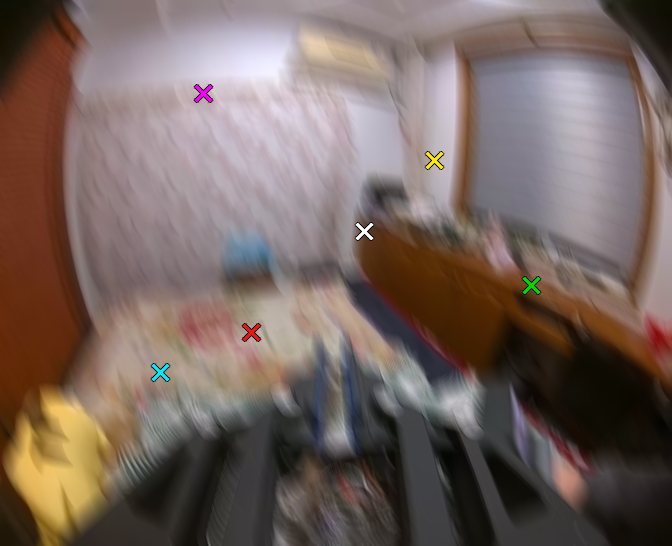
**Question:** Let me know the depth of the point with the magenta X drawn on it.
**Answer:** 1.29 m

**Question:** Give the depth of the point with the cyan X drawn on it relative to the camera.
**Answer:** 0.72 m

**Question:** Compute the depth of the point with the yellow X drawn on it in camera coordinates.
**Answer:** 1.86 m

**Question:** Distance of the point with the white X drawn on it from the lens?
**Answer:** 2.21 m

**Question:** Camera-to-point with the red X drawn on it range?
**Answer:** 1.03 m

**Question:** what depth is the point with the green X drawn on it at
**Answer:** 1.06 m

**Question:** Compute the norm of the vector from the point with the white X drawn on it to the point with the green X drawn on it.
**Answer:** 1.46 m

